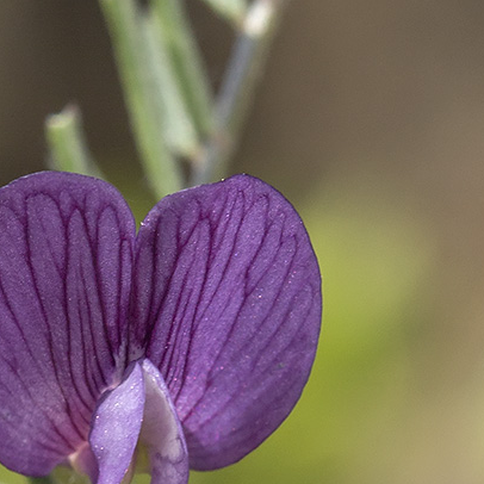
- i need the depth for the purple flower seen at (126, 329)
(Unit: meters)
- 0.074 m
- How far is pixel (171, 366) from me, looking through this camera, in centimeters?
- 7.4 cm
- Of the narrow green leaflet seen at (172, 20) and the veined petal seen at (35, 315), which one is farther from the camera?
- the narrow green leaflet
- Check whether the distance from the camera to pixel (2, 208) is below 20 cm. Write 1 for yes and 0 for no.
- 1
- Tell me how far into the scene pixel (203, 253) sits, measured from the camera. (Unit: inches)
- 2.8 in
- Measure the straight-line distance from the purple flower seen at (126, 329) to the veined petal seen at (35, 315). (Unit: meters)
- 0.005 m
